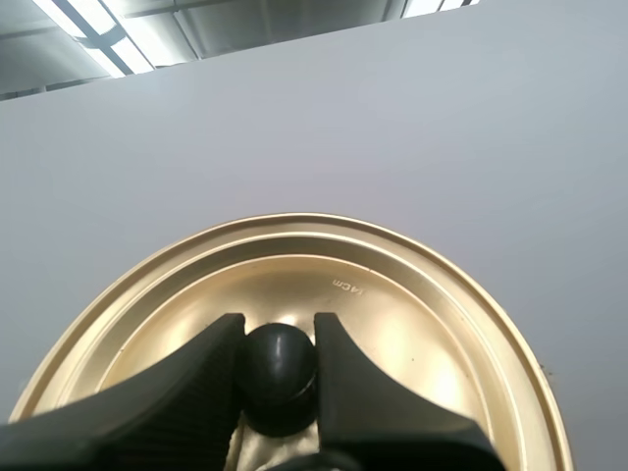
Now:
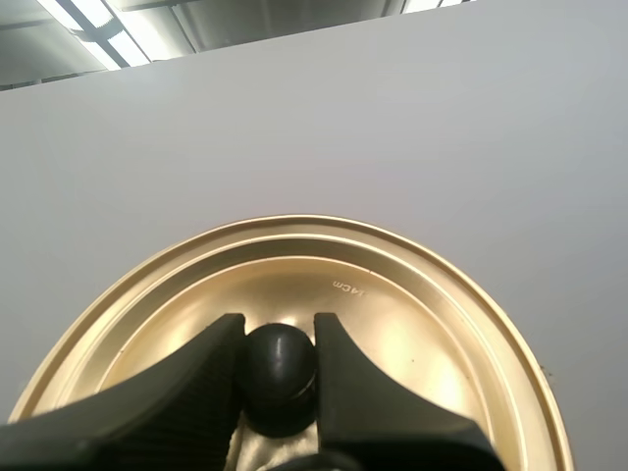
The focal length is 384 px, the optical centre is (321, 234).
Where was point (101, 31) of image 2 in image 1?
[104, 38]
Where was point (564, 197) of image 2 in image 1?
[570, 200]
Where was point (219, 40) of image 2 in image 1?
[220, 45]
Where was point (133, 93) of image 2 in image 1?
[137, 100]
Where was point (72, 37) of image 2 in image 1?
[75, 44]
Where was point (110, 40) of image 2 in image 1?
[113, 47]
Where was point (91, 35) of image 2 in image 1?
[95, 42]
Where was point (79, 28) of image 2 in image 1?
[83, 36]
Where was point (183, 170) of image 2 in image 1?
[187, 176]
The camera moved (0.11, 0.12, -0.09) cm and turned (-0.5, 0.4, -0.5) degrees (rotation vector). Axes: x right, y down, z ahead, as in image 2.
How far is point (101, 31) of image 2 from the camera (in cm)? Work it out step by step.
Match in image 1: (104, 38)
Lens distortion: small
Corrected for the turn = (104, 38) rotated by (0.5, -0.4, 0.5) degrees = (101, 31)
Parallax in x = 101 − 101 = 0 px, too small to triangulate
Depth by eye ≈ 167.7 cm
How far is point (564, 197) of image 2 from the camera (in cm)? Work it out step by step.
Match in image 1: (570, 200)
Lens distortion: small
Corrected for the turn = (570, 200) rotated by (0.5, -0.4, 0.5) degrees = (567, 199)
Parallax in x = 567 − 564 = 3 px, too small to triangulate
Depth by eye ≈ 25.1 cm
